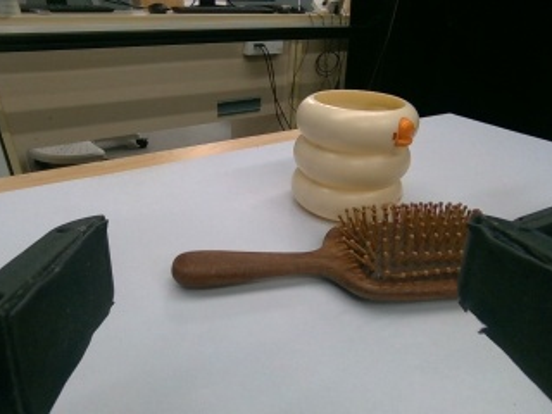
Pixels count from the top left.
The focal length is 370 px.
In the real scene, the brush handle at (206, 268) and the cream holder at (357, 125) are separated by 15.6 centimeters, point to point.
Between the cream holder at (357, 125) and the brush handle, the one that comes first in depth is the brush handle.
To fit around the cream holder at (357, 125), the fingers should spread 9.5 centimeters.
